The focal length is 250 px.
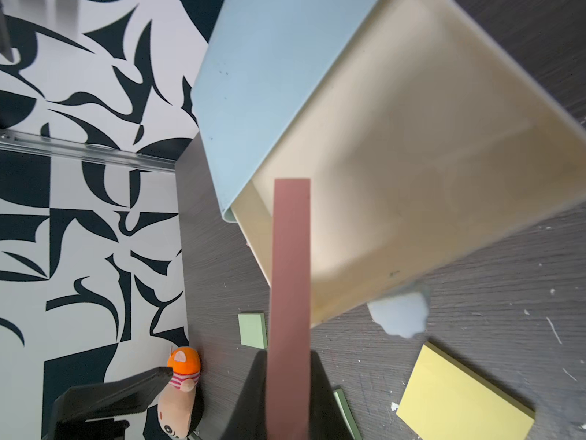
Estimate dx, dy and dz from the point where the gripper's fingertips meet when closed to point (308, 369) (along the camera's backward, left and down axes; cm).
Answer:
(3.0, -0.4, -1.5)

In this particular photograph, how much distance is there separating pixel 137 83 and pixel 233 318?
500 millimetres

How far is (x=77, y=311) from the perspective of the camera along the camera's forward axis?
585 millimetres

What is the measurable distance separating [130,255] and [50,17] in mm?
501

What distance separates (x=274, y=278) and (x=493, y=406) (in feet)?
0.760

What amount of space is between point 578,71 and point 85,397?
0.411 m

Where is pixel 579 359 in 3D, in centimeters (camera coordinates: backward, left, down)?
(-16.3, -19.1, 8.6)

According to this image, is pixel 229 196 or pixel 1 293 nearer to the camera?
pixel 229 196

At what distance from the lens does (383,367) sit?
0.265 metres

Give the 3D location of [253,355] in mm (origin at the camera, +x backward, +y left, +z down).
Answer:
(-448, 72, 231)

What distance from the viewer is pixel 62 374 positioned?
0.541m

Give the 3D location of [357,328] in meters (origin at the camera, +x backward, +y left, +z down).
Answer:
(-0.289, -0.076, 0.120)

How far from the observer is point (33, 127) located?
57.9 centimetres

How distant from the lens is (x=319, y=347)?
333 mm

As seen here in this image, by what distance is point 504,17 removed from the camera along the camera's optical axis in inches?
7.72

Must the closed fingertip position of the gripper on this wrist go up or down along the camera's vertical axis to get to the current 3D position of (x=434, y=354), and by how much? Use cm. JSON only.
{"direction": "down", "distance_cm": 6.1}

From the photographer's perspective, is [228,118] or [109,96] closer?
[228,118]

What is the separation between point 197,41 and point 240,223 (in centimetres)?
42.2

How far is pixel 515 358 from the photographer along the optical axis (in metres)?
0.187

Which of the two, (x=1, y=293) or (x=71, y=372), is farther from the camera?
(x=71, y=372)

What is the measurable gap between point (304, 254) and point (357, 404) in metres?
0.301

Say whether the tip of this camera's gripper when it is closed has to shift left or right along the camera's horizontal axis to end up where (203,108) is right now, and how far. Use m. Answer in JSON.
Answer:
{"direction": "left", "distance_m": 0.078}

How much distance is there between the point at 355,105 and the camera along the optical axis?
0.142m

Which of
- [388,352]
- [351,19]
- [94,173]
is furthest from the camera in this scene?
[94,173]

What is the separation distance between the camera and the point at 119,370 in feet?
1.998

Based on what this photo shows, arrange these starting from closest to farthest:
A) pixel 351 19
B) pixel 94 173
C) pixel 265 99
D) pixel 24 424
pixel 351 19 → pixel 265 99 → pixel 24 424 → pixel 94 173

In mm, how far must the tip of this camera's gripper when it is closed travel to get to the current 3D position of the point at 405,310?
61
